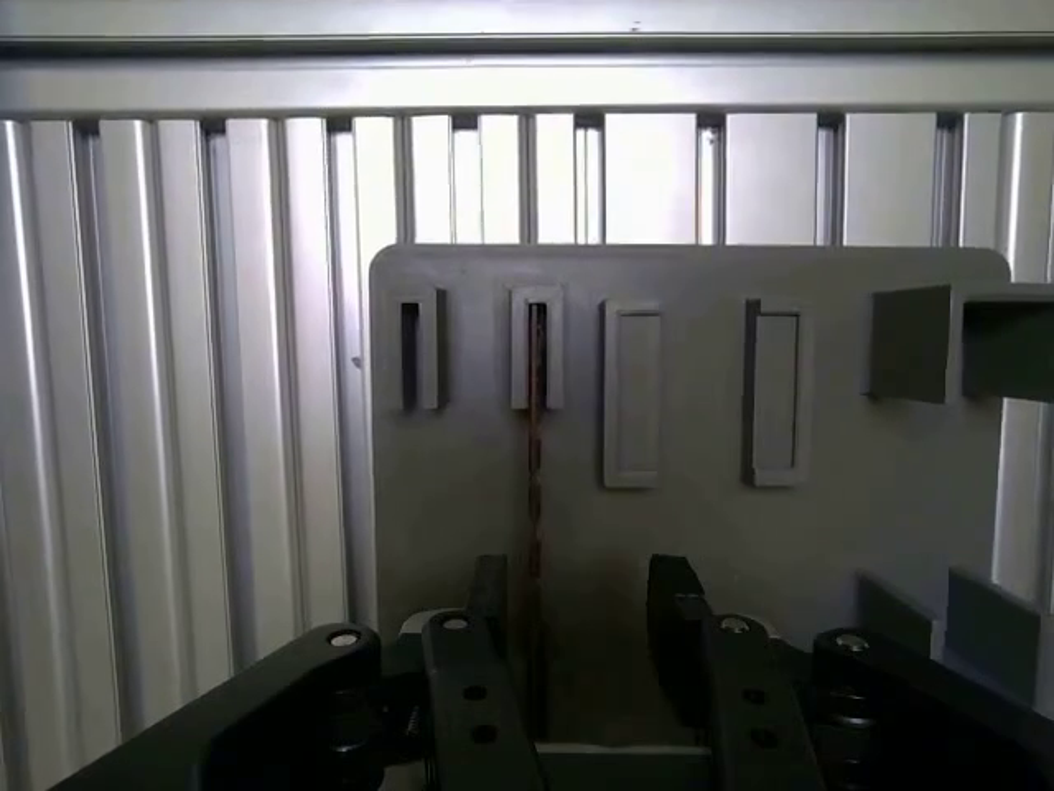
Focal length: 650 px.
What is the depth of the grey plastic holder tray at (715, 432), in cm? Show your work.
Real size ≈ 20.6 cm
Opposite edges: (376, 492), (994, 495)
Apparent size = √((994 - 376)² + (495 - 492)²) = 618 px
Depth = focal length × real size / apparent size = 650 × 20.6 / 618 = 21.7 cm
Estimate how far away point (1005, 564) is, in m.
0.224
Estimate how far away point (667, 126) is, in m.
0.207
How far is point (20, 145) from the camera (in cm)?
20.3
